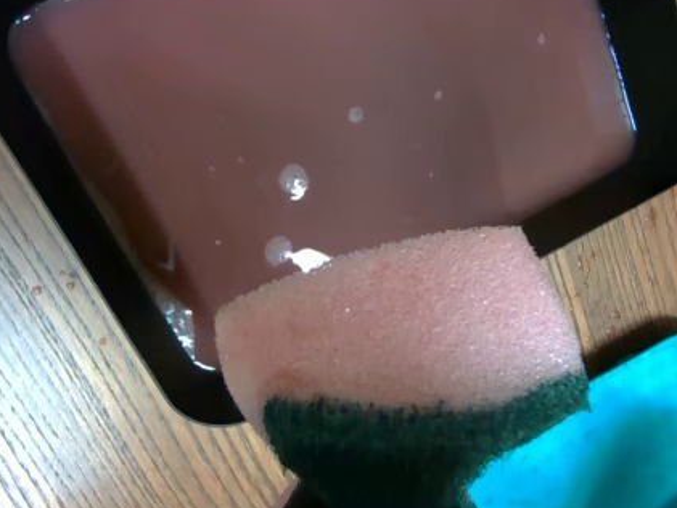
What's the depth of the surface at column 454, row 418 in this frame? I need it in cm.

approx. 6.9 cm

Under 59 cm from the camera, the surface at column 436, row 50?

yes

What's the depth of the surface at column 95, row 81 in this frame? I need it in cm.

approx. 21.7 cm

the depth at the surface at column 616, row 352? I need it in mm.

approx. 293 mm

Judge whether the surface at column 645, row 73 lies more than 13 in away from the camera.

no

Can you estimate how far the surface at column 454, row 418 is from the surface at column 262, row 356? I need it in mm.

approx. 28 mm

